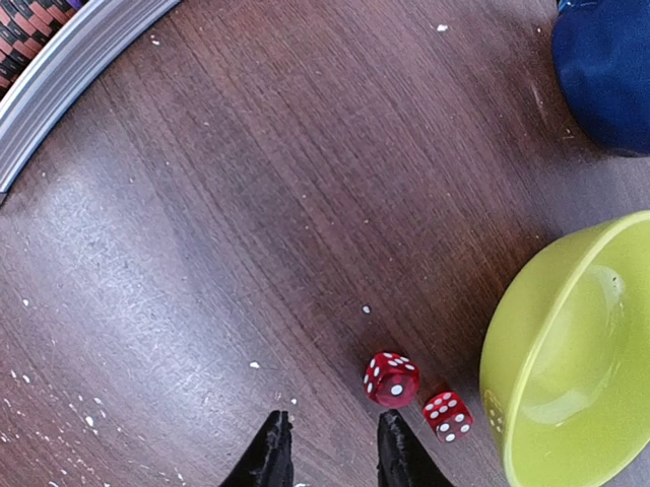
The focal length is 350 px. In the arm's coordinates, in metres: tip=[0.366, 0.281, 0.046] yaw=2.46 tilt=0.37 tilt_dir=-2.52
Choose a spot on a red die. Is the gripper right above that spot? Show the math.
Red die: at (391, 380)
Where the gripper would land: (326, 379)
Gap right in the image ≈ 0.022 m
Gap up in the image ≈ 0.005 m
Image right, in the arm's axes = (cos(yaw), sin(yaw)) = (cos(2.46), sin(2.46)) = (-0.777, 0.630)
Image up, in the arm's axes = (-sin(yaw), cos(yaw)) = (-0.630, -0.777)
Move = gap right · image right + gap up · image up = 0.022 · (-0.777, 0.630) + 0.005 · (-0.630, -0.777) = (-0.020, 0.010) m
New position = tip + move = (0.366, 0.281) + (-0.020, 0.010) = (0.346, 0.291) m
Distance to move = √((-0.020)² + 0.010²) = 0.022 m
Lined up (within 0.02 m)? 0.022 ≥ 0.02, so no
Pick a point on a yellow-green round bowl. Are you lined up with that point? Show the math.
Yellow-green round bowl: at (565, 360)
Where the gripper would land: (326, 379)
Gap right in the image ≈ 0.108 m
Gap up in the image ≈ -0.005 m (measured parallel to the ground, though from here the point appears above the landing spot)
Image right, in the arm's axes = (cos(yaw), sin(yaw)) = (cos(2.46), sin(2.46)) = (-0.777, 0.630)
Image up, in the arm's axes = (-sin(yaw), cos(yaw)) = (-0.630, -0.777)
Move = gap right · image right + gap up · image up = 0.108 · (-0.777, 0.630) + (-0.005) · (-0.630, -0.777) = (-0.081, 0.072) m
New position = tip + move = (0.366, 0.281) + (-0.081, 0.072) = (0.285, 0.353) m
Distance to move = √((-0.081)² + 0.072²) = 0.108 m
Lined up (within 0.02 m)? 0.108 ≥ 0.02, so no
